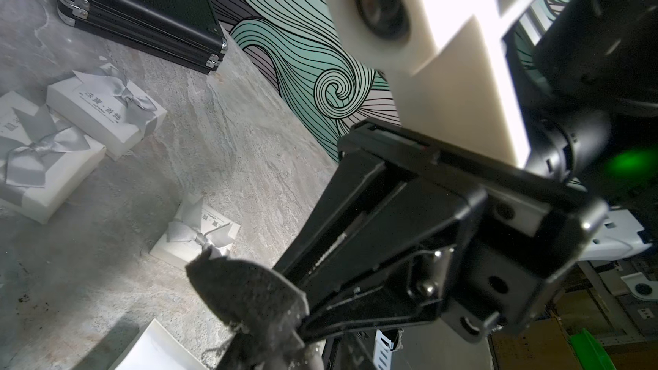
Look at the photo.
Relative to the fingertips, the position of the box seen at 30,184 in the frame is higher.
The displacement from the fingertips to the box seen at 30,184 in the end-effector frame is 19.4 cm left, 1.1 cm up and 10.9 cm forward.
